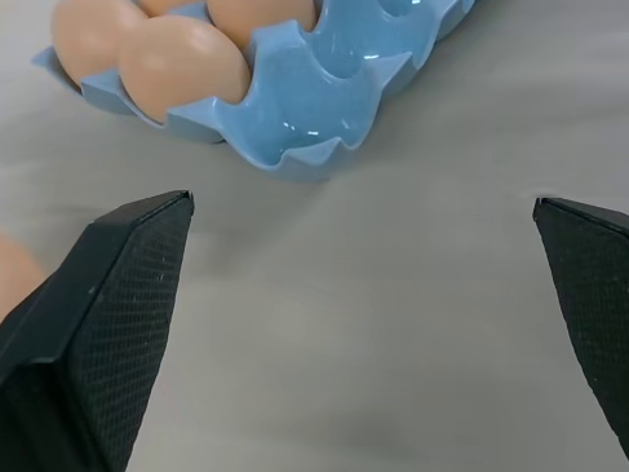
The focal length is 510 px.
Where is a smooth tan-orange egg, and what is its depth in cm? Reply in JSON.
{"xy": [178, 61], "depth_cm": 16.7}
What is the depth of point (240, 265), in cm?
16.1
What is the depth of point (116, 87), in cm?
17.8
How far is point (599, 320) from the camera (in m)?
0.079
